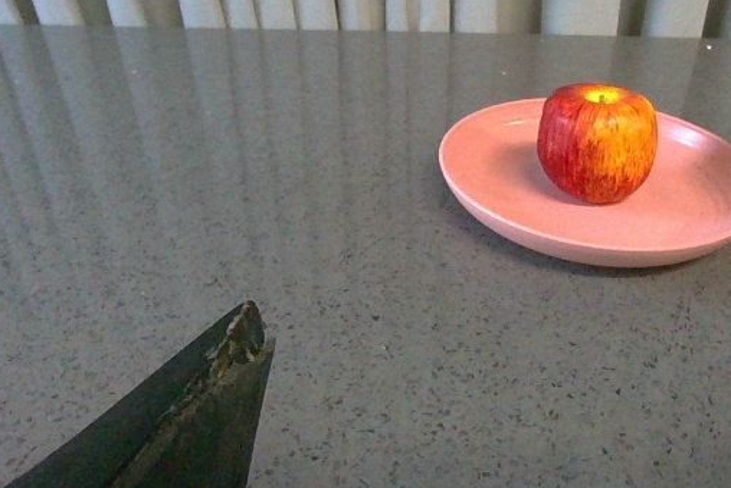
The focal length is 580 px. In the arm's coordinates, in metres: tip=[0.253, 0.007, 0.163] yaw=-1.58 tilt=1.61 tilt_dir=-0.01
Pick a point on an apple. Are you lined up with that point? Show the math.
Apple: at (597, 140)
Where the gripper would land if lowered vertically: below the image
Gap right in the image ≈ 0.078 m
Gap up in the image ≈ 0.213 m
Image right, in the arm's axes = (cos(yaw), sin(yaw)) = (cos(-1.58), sin(-1.58)) = (-0.009, -1.000)
Image up, in the arm's axes = (-sin(yaw), cos(yaw)) = (1.000, -0.009)
Move = gap right × image right + gap up × image up = 0.078 × (-0.009, -1.000) + 0.213 × (1.000, -0.009) = (0.212, -0.080) m
New position = tip + move = (0.253, 0.007) + (0.212, -0.080) = (0.465, -0.073) m
Distance to move = √(0.212² + (-0.080)²) = 0.227 m
Lined up (within 0.02 m)? 0.227 ≥ 0.02, so no
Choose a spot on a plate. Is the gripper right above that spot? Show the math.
Plate: at (501, 196)
Where the gripper would land if lowered vertically: below the image
Gap right in the image ≈ 0.031 m
Gap up in the image ≈ 0.232 m
Image right, in the arm's axes = (cos(yaw), sin(yaw)) = (cos(-1.58), sin(-1.58)) = (-0.009, -1.000)
Image up, in the arm's axes = (-sin(yaw), cos(yaw)) = (1.000, -0.009)
Move = gap right × image right + gap up × image up = 0.031 × (-0.009, -1.000) + 0.232 × (1.000, -0.009) = (0.232, -0.033) m
New position = tip + move = (0.253, 0.007) + (0.232, -0.033) = (0.485, -0.026) m
Distance to move = √(0.232² + (-0.033)²) = 0.234 m
Lined up (within 0.02 m)? 0.234 ≥ 0.02, so no
